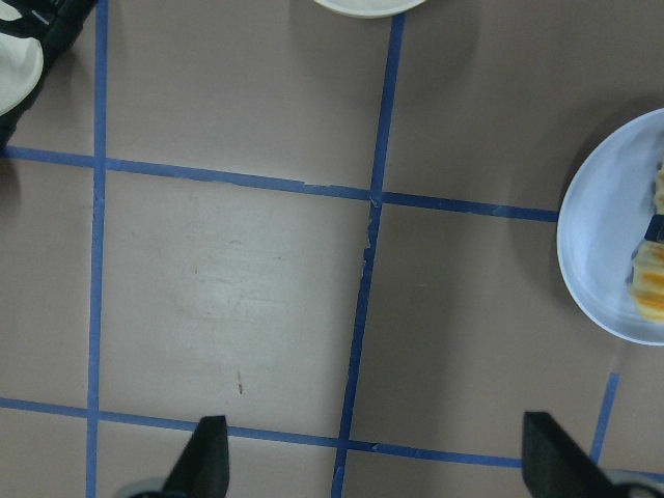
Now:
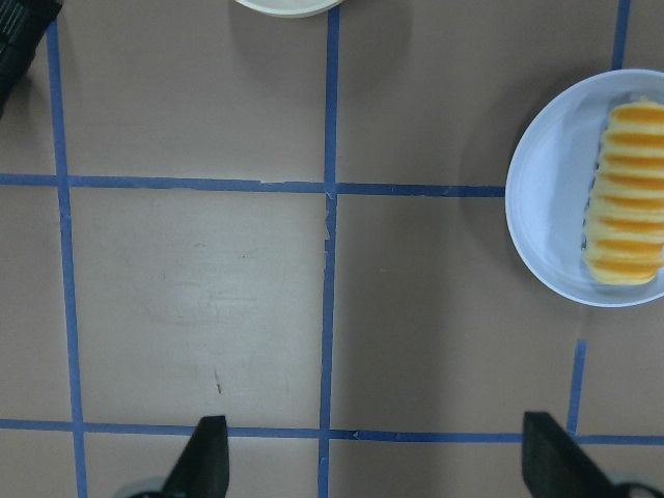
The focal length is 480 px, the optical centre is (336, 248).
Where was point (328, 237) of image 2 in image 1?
[368, 245]
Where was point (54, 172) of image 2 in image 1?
[92, 153]
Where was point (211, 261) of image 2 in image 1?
[245, 260]
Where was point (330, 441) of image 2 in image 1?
[348, 452]
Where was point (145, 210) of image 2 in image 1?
[183, 201]
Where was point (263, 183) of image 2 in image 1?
[307, 184]
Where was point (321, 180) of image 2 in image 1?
[367, 186]
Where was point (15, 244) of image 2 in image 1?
[44, 223]
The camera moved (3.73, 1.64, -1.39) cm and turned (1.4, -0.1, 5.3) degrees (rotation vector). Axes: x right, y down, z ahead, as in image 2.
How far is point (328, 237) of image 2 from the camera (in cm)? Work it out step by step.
Match in image 1: (368, 245)
Lens distortion: small
Without the rotation = (368, 245) rotated by (-1.4, 0.1, -5.3) degrees = (369, 254)
Shift in x = 369 - 328 = 41 px
Pixels from centre = 369 - 336 = 33 px
Depth = (focal length * move right - pixels from centre * move ahead) / shift = (480 * 3.73 - 33 * (-1.39)) / 41 = (1790.4 - (-45.87)) / 41 = 1836.27 / 41 = 44.8 cm
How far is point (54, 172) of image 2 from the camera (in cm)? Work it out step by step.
Match in image 1: (92, 153)
Lens distortion: small
Without the rotation = (92, 153) rotated by (-1.4, 0.1, -5.3) degrees = (87, 188)
Shift in x = 87 - 54 = 33 px
Pixels from centre = 87 - 336 = -249 px
Depth = (focal length * move right - pixels from centre * move ahead) / shift = (480 * 3.73 - (-249) * (-1.39)) / 33 = (1790.4 - 346.11) / 33 = 1444.29 / 33 = 43.8 cm
